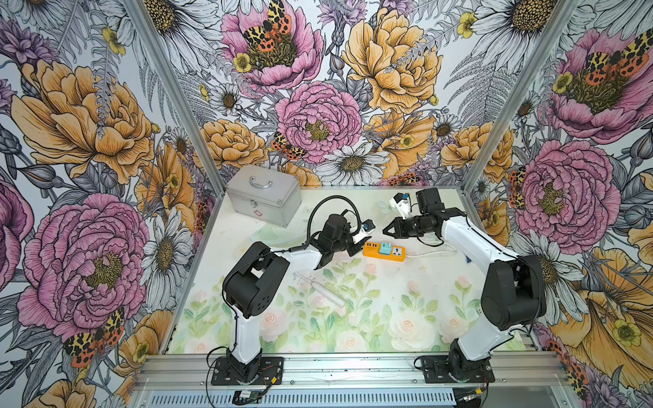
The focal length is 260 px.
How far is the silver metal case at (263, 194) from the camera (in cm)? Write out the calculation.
Edges: (259, 219), (267, 170)
True span ~ 20.6 cm
Span in the image = sqrt((267 - 259)**2 + (219 - 170)**2) = 50 px
Distance from the camera = focal length * true span / span in the image = 260 * 20.6 / 50 = 107.1 cm
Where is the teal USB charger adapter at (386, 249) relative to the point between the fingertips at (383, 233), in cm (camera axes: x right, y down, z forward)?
2.1, 6.5, 5.2
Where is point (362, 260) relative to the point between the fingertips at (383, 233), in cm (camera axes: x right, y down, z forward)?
-6.1, 11.4, 9.7
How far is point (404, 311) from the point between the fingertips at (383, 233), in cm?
27.2
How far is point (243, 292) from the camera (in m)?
0.515
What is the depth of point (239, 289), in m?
0.520
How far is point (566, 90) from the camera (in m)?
0.744
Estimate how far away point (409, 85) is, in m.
0.903
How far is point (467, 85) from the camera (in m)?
0.907
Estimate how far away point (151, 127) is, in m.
0.801
